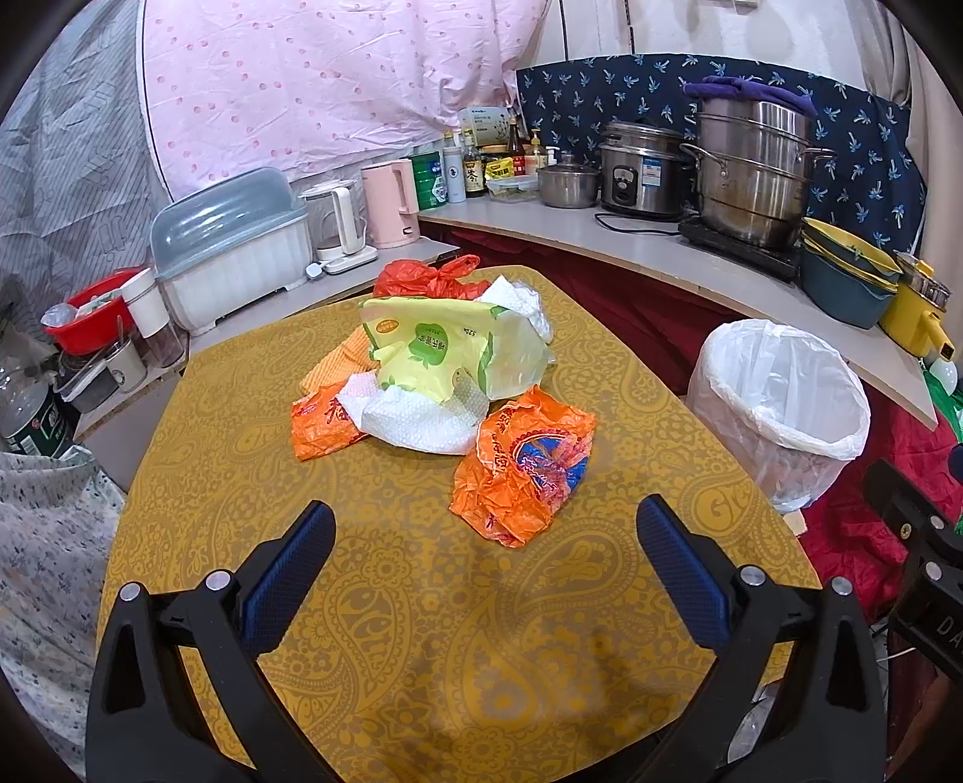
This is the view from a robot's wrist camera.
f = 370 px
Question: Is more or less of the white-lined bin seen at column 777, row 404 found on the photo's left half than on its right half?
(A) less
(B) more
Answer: (A)

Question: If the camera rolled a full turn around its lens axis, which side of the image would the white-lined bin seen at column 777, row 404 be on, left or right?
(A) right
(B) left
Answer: (A)

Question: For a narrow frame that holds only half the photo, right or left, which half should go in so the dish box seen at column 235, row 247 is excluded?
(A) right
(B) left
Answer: (A)

